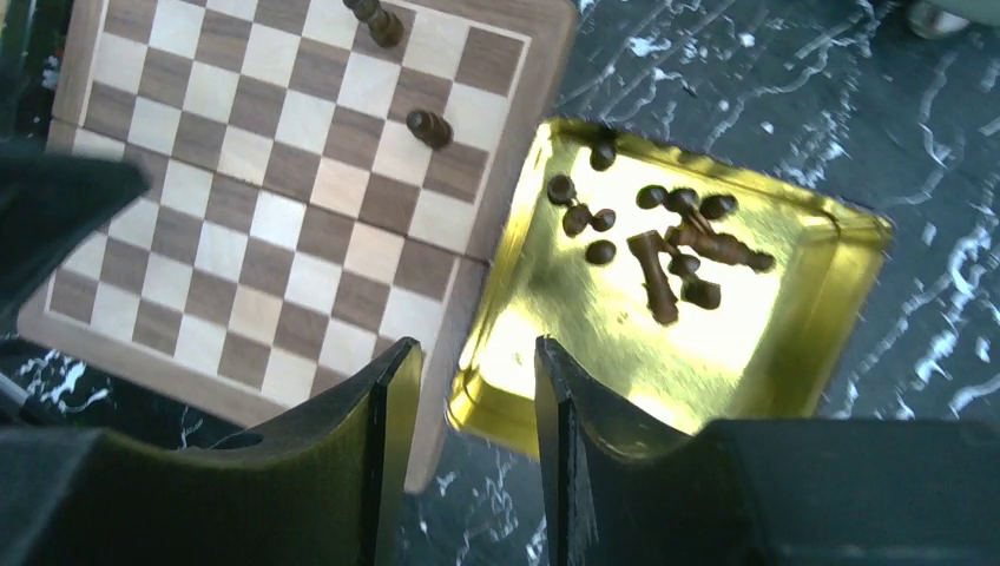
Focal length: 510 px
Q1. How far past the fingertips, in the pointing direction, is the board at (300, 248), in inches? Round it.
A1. 5

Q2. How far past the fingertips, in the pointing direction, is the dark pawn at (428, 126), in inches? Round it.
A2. 5

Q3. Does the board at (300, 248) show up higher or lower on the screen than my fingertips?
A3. higher

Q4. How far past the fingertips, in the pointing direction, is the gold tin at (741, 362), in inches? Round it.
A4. 3

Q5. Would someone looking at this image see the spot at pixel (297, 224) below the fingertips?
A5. nope

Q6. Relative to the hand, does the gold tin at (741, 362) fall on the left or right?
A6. right

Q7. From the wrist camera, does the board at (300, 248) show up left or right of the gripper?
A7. left

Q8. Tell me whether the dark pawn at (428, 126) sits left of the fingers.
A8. yep

